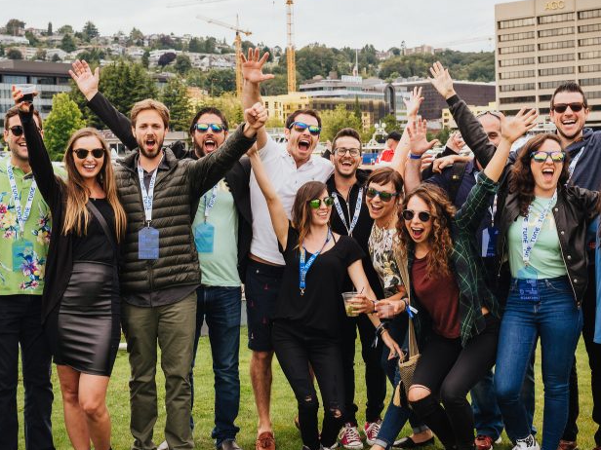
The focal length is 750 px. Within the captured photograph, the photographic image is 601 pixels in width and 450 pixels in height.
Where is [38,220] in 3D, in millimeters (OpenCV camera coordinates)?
(-1622, -27, 4631)

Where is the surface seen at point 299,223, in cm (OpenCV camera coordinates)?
(-1, -1, 497)

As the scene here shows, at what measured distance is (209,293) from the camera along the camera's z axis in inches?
203

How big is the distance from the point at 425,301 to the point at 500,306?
1.59 ft

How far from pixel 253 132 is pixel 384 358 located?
1.88 meters

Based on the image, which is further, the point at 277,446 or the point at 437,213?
the point at 277,446

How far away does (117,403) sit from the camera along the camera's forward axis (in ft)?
22.9

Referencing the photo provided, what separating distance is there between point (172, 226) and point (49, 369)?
1255mm

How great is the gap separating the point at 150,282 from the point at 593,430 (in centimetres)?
358

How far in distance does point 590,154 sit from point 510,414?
181 cm

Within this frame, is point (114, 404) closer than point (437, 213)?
No

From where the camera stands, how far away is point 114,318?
14.8 ft

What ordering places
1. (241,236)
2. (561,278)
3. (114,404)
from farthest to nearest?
1. (114,404)
2. (241,236)
3. (561,278)

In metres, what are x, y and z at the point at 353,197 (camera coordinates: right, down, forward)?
(0.38, -0.20, 5.41)

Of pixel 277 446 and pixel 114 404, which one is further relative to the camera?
pixel 114 404

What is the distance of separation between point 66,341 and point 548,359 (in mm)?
2909

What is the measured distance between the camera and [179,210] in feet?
15.8

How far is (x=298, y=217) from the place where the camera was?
497cm

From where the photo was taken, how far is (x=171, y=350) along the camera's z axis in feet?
15.9

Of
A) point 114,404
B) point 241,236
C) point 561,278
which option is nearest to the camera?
point 561,278

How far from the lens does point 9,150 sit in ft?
15.9

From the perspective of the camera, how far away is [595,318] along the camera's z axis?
15.0ft

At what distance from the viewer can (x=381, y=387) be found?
228 inches
